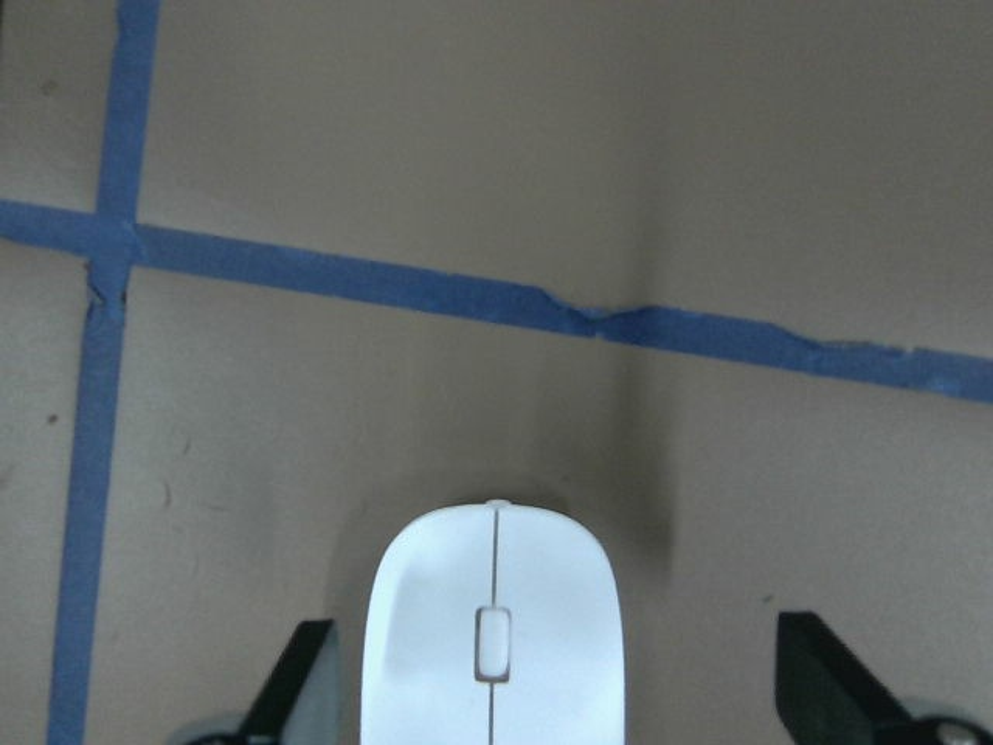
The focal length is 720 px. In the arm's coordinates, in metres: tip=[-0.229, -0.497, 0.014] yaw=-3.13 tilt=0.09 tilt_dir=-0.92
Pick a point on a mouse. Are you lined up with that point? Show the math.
Mouse: pixel (491, 637)
Spot straight below the gripper: (552, 632)
Error right in the picture ≈ -0.013 m
Error up in the picture ≈ 0.002 m
Picture right, in the arm's axes = (cos(yaw), sin(yaw)) = (cos(-3.13), sin(-3.13)) = (-1.000, -0.012)
Picture up, in the arm's axes = (-sin(yaw), cos(yaw)) = (0.012, -1.000)
Move = error right × picture right + error up × picture up = -0.013 × (-1.000, -0.012) + 0.002 × (0.012, -1.000) = (0.013, -0.002) m
Target = tip + move = (-0.229, -0.497) + (0.013, -0.002) = (-0.216, -0.499) m
Length of the move = √(0.013² + (-0.002)²) = 0.013 m
Lined up (within 0.02 m)? 0.013 < 0.02, so yes
